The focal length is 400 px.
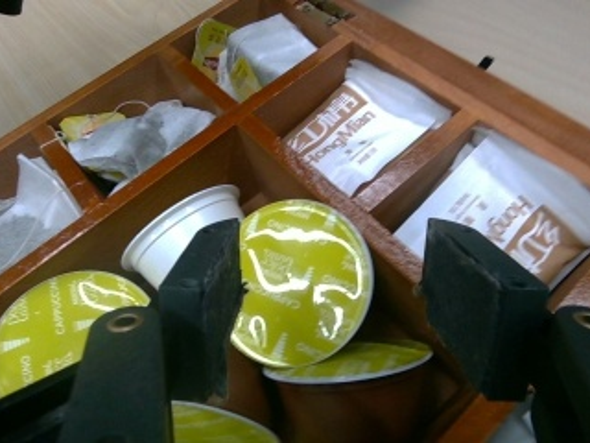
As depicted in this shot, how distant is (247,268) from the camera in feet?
0.44

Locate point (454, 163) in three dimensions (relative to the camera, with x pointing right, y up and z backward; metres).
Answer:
(0.059, 0.022, -0.148)

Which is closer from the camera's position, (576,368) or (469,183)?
(576,368)

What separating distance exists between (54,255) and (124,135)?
0.05 metres

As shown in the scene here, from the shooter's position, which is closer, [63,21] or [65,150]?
[65,150]

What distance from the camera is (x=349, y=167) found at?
15.7cm

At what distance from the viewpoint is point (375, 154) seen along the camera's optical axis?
0.16m

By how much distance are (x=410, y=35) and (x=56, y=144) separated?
15.5 centimetres

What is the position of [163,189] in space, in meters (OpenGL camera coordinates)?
(-0.049, 0.012, -0.151)

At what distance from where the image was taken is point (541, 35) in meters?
0.23

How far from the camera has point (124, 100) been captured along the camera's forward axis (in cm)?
18.6

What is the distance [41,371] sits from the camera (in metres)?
0.13

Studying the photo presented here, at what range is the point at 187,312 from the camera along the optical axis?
0.07 m

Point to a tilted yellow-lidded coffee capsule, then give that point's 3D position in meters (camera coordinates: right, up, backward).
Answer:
(305, 281), at (0.003, -0.019, -0.125)

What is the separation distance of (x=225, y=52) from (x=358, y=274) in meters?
0.14

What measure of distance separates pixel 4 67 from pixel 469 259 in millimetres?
327

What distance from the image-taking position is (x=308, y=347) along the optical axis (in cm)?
11.8

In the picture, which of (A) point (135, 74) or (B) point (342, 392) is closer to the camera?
(B) point (342, 392)
